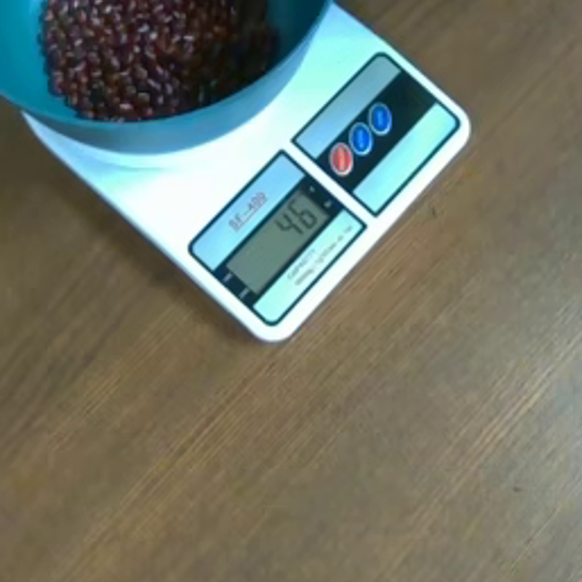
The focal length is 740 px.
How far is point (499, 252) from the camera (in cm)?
36.4
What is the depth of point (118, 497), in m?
0.337
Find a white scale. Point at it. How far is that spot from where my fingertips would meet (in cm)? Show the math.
Where the fingertips would meet: at (258, 558), depth ≈ 9.5 cm
White scale: at (268, 207), depth ≈ 35.0 cm
Ahead = object depth - fingertip depth = 35.0 - 9.5 = 25.5 cm
Right of the fingertips ≈ 0.2 cm
Down from the fingertips ≈ -7.7 cm
Straight-line distance = √(ahead² + right² + down²) = √(25.5² + 0.2² + (-7.7)²) = 26.6 cm
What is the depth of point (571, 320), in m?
0.355
